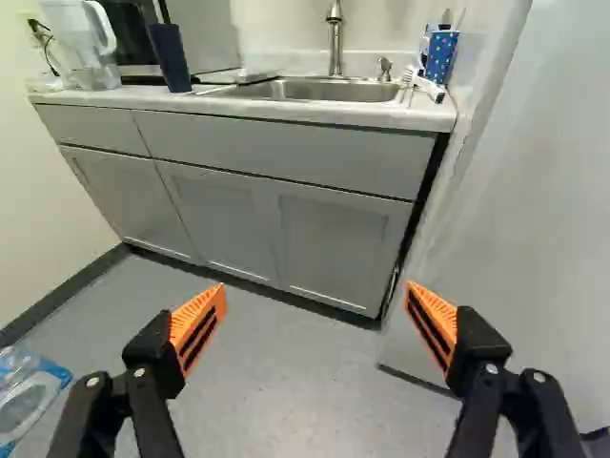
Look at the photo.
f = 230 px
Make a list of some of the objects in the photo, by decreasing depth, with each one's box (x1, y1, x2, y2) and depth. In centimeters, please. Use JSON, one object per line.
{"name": "gray cabinet", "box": [60, 147, 194, 261], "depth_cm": 98.3}
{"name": "stainless steel sink", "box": [203, 77, 401, 103], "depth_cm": 93.0}
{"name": "gray cabinet", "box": [157, 161, 277, 286], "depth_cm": 87.2}
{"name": "black microwave", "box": [97, 0, 241, 77], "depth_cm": 83.8}
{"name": "metal faucet", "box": [326, 0, 343, 77], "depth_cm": 79.9}
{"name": "gray cabinet", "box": [35, 105, 150, 156], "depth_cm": 76.7}
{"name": "gray cabinet", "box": [271, 181, 412, 317], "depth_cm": 75.8}
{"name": "blue polka dot cup", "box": [424, 31, 459, 85], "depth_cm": 67.7}
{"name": "white scrub brush", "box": [401, 65, 446, 104], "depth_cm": 65.3}
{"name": "dark blue cup", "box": [149, 24, 193, 93], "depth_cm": 59.8}
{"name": "gray cabinet", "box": [132, 111, 437, 200], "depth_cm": 53.9}

